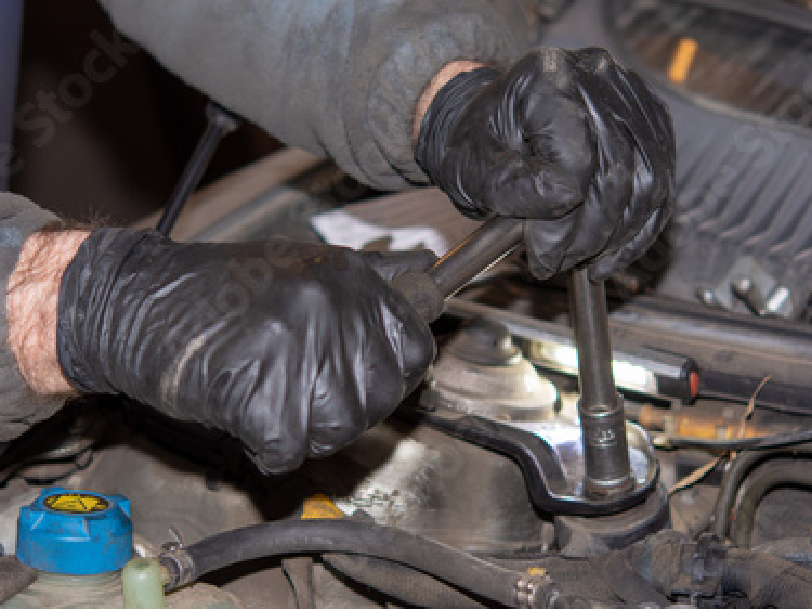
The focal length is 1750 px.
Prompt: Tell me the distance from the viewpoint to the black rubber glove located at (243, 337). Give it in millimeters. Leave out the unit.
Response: 684

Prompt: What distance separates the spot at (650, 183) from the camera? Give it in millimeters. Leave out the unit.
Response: 814

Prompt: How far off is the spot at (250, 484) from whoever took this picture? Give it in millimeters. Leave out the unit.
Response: 854

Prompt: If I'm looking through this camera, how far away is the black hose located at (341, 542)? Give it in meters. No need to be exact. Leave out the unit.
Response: 0.75

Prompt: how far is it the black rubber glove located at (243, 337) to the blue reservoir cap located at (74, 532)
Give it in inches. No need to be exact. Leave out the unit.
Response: 5

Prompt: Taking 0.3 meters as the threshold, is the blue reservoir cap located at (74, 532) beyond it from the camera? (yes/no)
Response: Yes.

